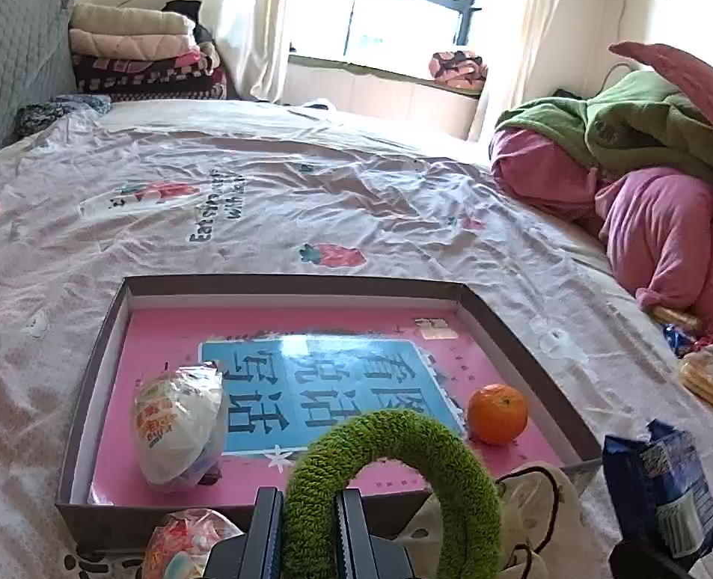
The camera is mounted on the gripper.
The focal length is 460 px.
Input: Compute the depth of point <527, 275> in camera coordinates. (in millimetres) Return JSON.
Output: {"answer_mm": 571}
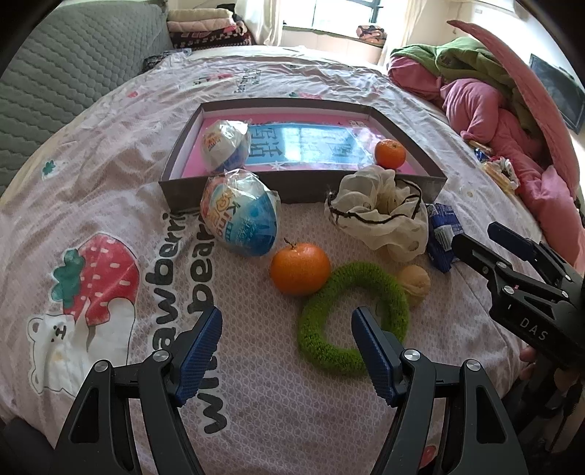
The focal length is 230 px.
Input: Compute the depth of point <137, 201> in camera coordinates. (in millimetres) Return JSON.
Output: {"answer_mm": 187}
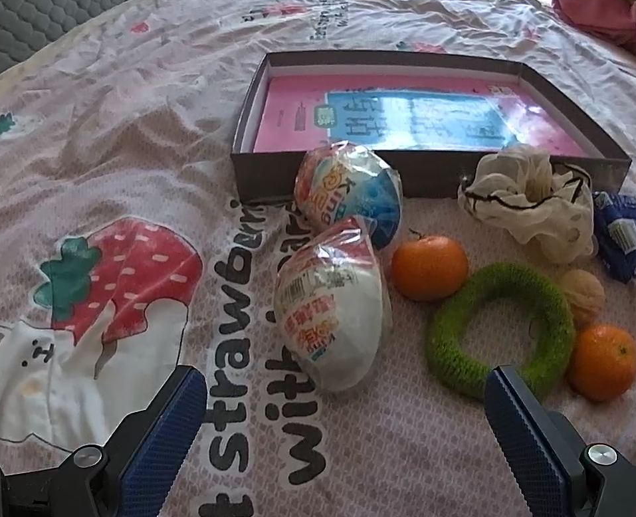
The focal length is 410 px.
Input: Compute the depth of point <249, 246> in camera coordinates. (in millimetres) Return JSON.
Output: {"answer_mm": 218}
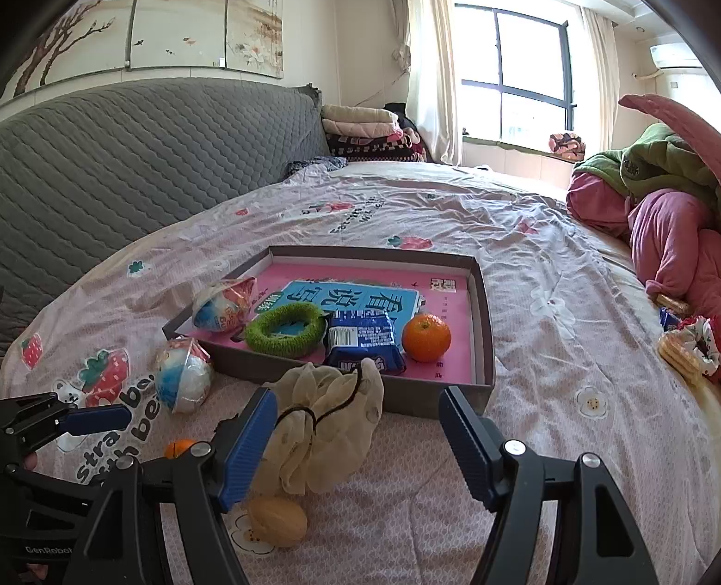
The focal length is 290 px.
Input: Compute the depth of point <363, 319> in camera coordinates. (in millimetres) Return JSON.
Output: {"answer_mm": 235}
